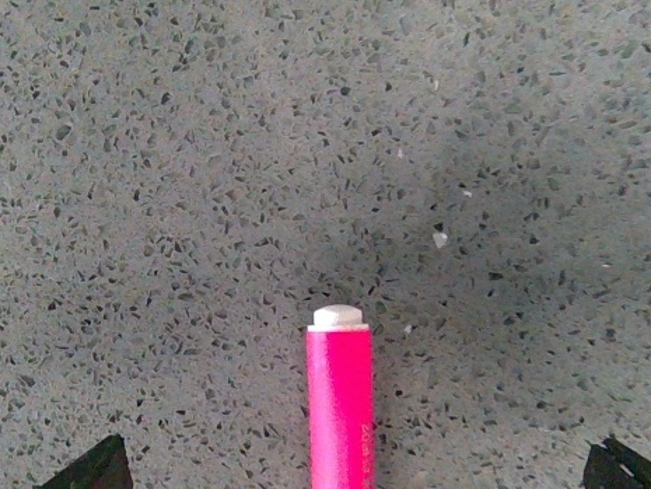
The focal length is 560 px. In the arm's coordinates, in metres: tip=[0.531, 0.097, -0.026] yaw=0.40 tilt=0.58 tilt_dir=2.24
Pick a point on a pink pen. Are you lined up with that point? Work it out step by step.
Pink pen: pixel (343, 477)
Spot straight below the gripper: (357, 428)
Offset right in the picture ≈ -0.003 m
Offset up in the picture ≈ -0.012 m
Picture right, in the arm's axes = (cos(yaw), sin(yaw)) = (cos(0.40), sin(0.40)) = (0.921, 0.389)
Picture up, in the arm's axes = (-sin(yaw), cos(yaw)) = (-0.389, 0.921)
Move = offset right × picture right + offset up × picture up = -0.003 × (0.921, 0.389) + (-0.012) × (-0.389, 0.921) = (0.002, -0.012) m
Target = tip + move = (0.531, 0.097) + (0.002, -0.012) = (0.533, 0.085) m
Distance to move = √(0.002² + (-0.012)²) = 0.012 m
Lined up (within 0.02 m)? 0.012 < 0.02, so yes
